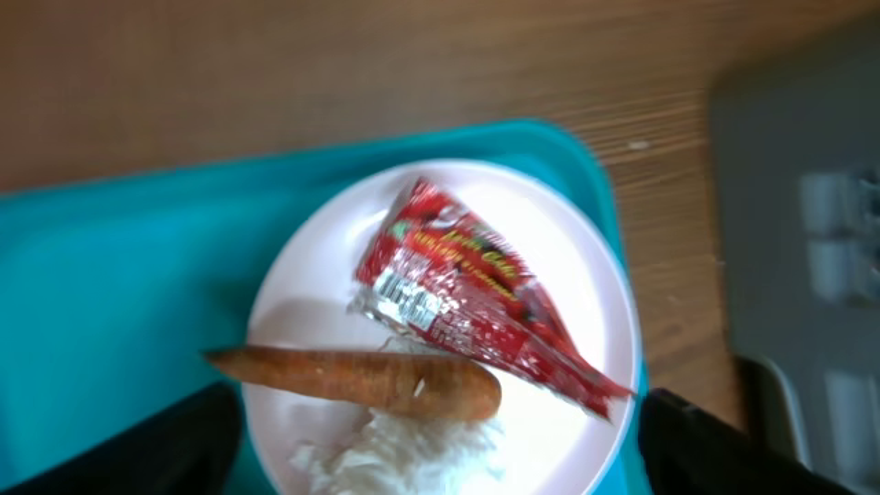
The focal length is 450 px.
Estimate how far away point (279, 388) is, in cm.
18.0
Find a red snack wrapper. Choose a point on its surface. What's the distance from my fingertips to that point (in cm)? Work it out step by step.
Where the fingertips would meet: at (436, 406), depth ≈ 9.5 cm
Red snack wrapper: at (450, 289), depth ≈ 20.1 cm
Ahead = object depth − fingertip depth = 20.1 − 9.5 = 10.6 cm
Right of the fingertips ≈ 0.5 cm
Down from the fingertips ≈ -1.5 cm
Total distance = √(ahead² + right² + down²) = √(10.6² + 0.5² + (-1.5)²) = 10.7 cm
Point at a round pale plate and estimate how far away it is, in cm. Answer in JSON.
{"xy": [560, 444], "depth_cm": 23.0}
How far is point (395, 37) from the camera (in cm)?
23.1
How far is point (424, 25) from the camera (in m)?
0.235
